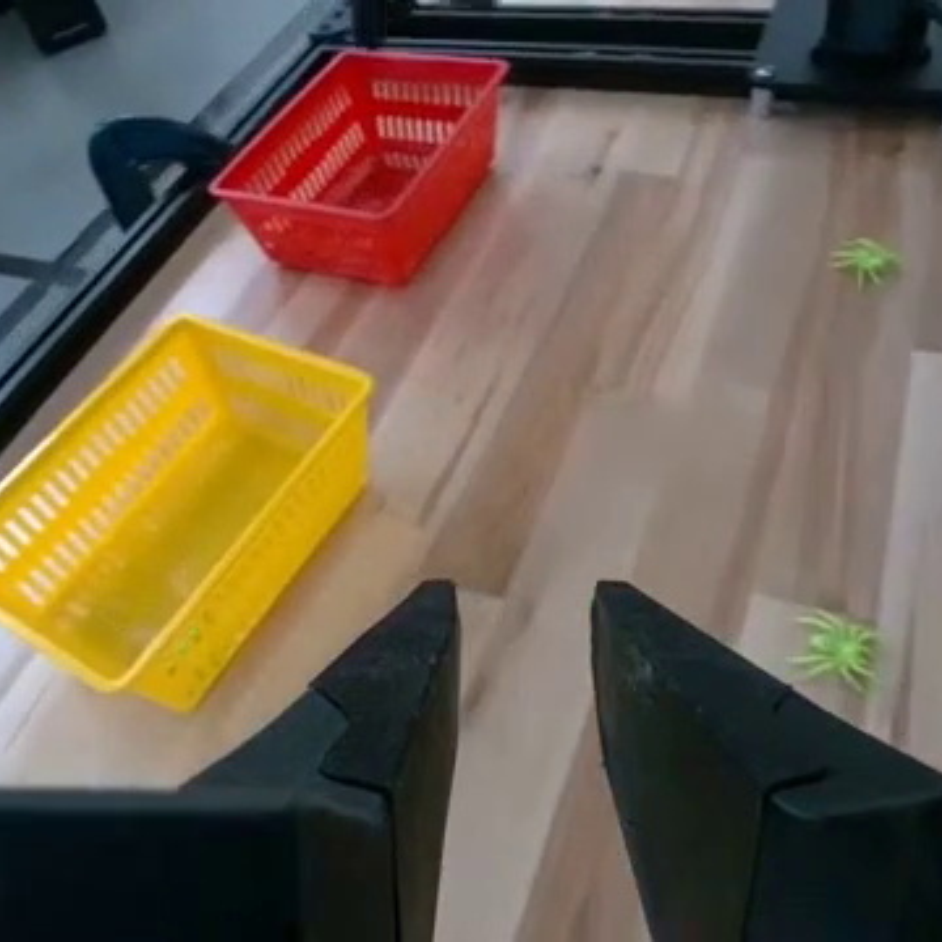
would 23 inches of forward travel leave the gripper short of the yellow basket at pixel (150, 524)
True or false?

False

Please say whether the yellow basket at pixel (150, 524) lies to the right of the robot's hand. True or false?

False

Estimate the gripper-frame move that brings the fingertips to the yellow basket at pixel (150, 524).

5.8 inches to the left / 3.7 inches down / 10.0 inches forward

